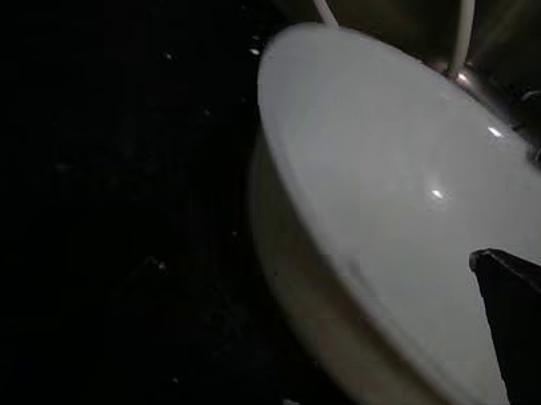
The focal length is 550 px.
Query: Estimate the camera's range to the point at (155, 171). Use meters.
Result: Approximately 0.195 m
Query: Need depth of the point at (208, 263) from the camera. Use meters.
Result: Approximately 0.181 m
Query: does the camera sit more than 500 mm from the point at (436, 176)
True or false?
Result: False
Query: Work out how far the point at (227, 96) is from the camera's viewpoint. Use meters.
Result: Approximately 0.233 m
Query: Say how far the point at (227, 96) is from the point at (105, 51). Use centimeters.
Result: Approximately 5.3 cm
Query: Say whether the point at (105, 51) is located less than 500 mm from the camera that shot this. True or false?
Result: True
